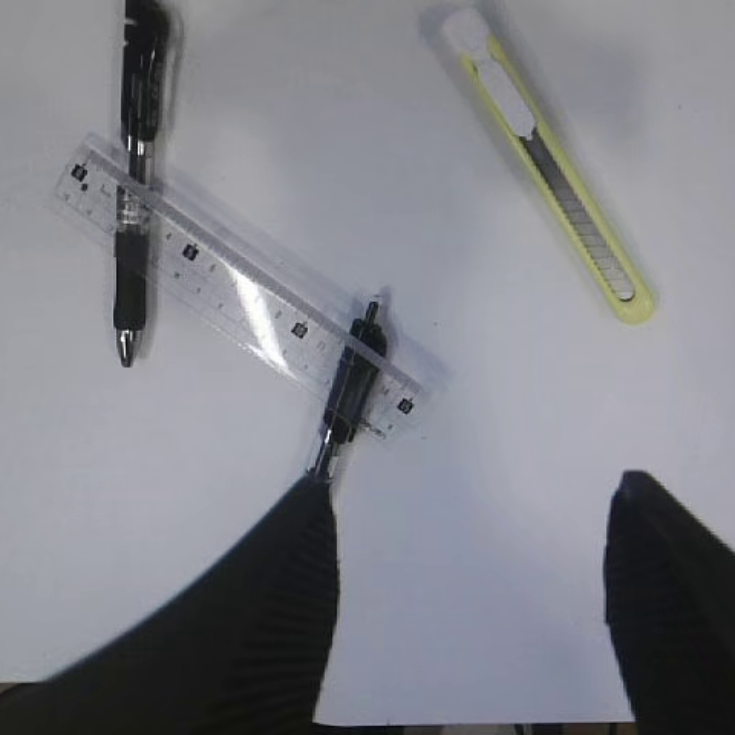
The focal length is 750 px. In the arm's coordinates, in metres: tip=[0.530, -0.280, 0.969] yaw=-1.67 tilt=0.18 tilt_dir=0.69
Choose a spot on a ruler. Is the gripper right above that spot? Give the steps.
Ruler: pixel (241, 296)
Where the gripper would land: (514, 270)
Offset right in the image ≈ -0.103 m
Offset up in the image ≈ -0.010 m
Image right, in the arm's axes = (cos(yaw), sin(yaw)) = (cos(-1.67), sin(-1.67)) = (-0.099, -0.995)
Image up, in the arm's axes = (-sin(yaw), cos(yaw)) = (0.995, -0.099)
Move = offset right × image right + offset up × image up = -0.103 × (-0.099, -0.995) + (-0.010) × (0.995, -0.099) = (0.000, 0.103) m
New position = tip + move = (0.530, -0.280) + (0.000, 0.103) = (0.530, -0.177) m
Distance to move = √(0.000² + 0.103²) = 0.103 m
Lined up (within 0.02 m)? 0.103 ≥ 0.02, so no
